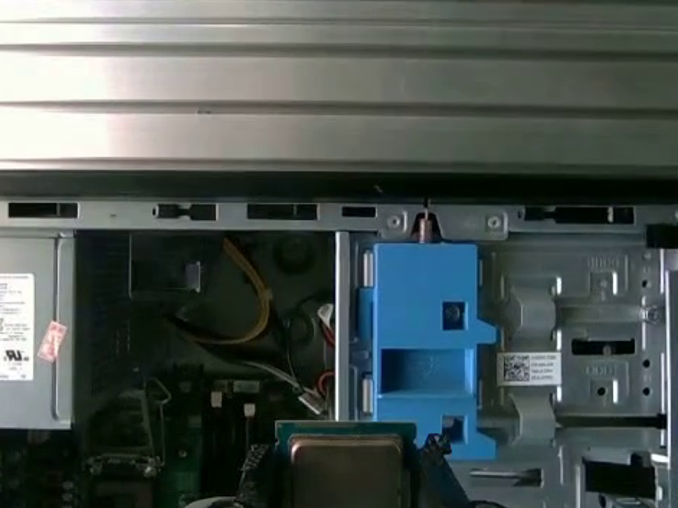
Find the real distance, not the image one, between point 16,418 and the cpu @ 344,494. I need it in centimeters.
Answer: They're about 14.9 centimetres apart.
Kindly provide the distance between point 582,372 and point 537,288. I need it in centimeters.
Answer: About 3.7 centimetres.
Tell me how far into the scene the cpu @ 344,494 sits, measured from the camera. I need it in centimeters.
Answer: 14.9 centimetres, roughly.
